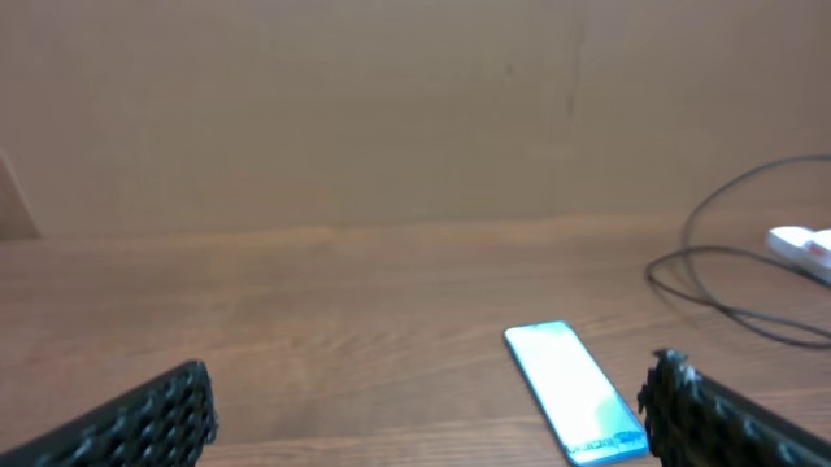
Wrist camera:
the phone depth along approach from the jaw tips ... 18.9 cm
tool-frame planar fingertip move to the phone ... right 15.6 cm; down 23.8 cm
